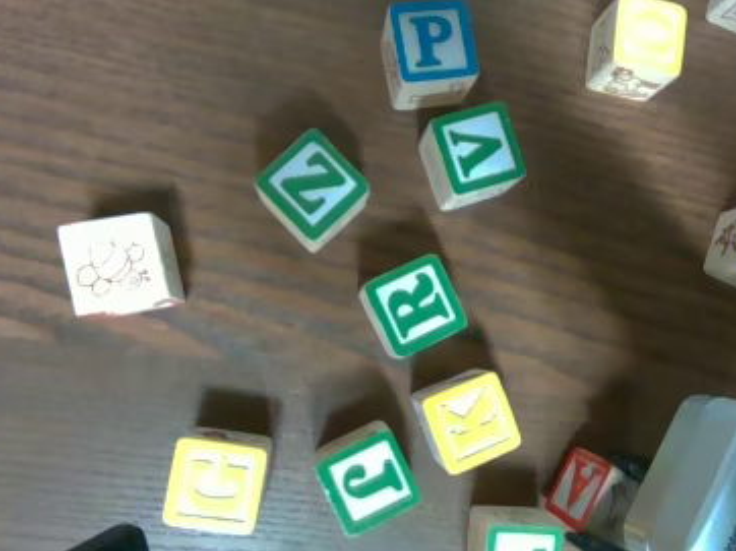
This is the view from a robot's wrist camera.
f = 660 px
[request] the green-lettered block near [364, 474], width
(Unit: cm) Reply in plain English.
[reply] Side to side, the width of the green-lettered block near [364, 474] is about 3.0 cm.
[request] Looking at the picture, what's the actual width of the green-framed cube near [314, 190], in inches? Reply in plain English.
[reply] The physical width of the green-framed cube near [314, 190] comes out to 1.3 in.
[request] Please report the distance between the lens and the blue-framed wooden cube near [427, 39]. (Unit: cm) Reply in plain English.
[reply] The blue-framed wooden cube near [427, 39] has a depth from the camera of 24.3 cm.
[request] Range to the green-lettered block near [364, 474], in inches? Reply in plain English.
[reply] The green-lettered block near [364, 474] appears at a camera distance of 9.3 in.
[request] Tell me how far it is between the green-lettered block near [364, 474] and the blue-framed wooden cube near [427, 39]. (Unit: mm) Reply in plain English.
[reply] Straight-line distance, the green-lettered block near [364, 474] to the blue-framed wooden cube near [427, 39]: 160 mm.
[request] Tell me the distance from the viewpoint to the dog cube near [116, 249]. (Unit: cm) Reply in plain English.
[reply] Relative to the camera, the dog cube near [116, 249] sits at a depth of 21.8 cm.
